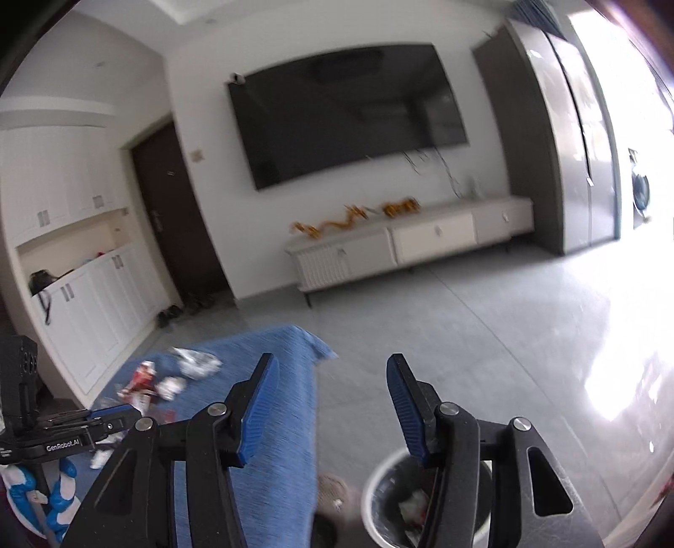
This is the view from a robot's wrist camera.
Where along the depth axis is the bin at (379,484), counting from the camera?
Answer:
0.38 metres
How far is the spot at (456,336) from me, looking through this camera?
Answer:
1.05 metres
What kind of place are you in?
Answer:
You are in a living room with a shiny grey tiled floor.
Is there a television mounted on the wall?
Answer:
Yes, a large one.
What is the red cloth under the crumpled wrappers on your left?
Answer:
The cloth is blue, not red.
Is the spot at (170,280) nearer the camera than the spot at (247,172) is? (Y/N)
Answer:
N
